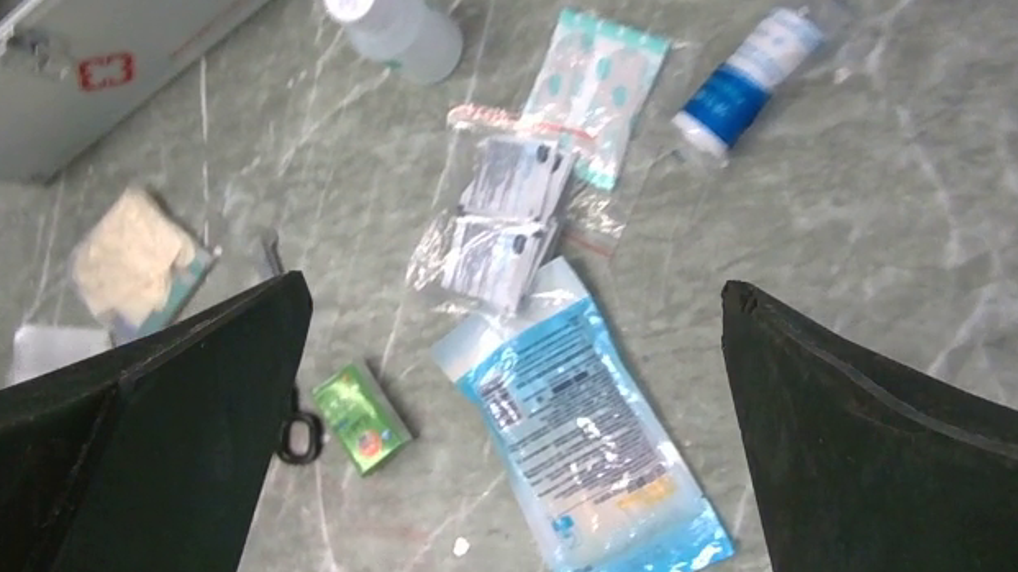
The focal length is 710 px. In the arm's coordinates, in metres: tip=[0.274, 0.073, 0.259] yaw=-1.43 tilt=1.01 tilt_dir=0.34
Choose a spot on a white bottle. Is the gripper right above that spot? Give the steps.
White bottle: at (404, 35)
Where the gripper would land: (669, 287)
Offset right in the picture: about -0.123 m
Offset up in the picture: about 0.131 m
Picture right, in the arm's axes = (cos(yaw), sin(yaw)) = (cos(-1.43), sin(-1.43)) = (0.140, -0.990)
Picture up, in the arm's axes = (-sin(yaw), cos(yaw)) = (0.990, 0.140)
Move = offset right * picture right + offset up * picture up = -0.123 * (0.140, -0.990) + 0.131 * (0.990, 0.140) = (0.112, 0.140) m
New position = tip + move = (0.274, 0.073) + (0.112, 0.140) = (0.386, 0.213) m
Length of the move = sqrt(0.112^2 + 0.140^2) = 0.179 m
Lined up (within 0.02 m)? 0.179 >= 0.02, so no
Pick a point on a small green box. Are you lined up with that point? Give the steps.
Small green box: at (351, 402)
Where the gripper would land: (669, 287)
Offset right in the picture: about -0.181 m
Offset up in the picture: about -0.065 m
Picture right, in the arm's axes = (cos(yaw), sin(yaw)) = (cos(-1.43), sin(-1.43)) = (0.140, -0.990)
Picture up, in the arm's axes = (-sin(yaw), cos(yaw)) = (0.990, 0.140)
Move = offset right * picture right + offset up * picture up = -0.181 * (0.140, -0.990) + (-0.065) * (0.990, 0.140) = (-0.090, 0.170) m
New position = tip + move = (0.274, 0.073) + (-0.090, 0.170) = (0.184, 0.243) m
Length of the move = sqrt((-0.090)^2 + 0.170^2) = 0.192 m
Lined up (within 0.02 m)? 0.192 >= 0.02, so no
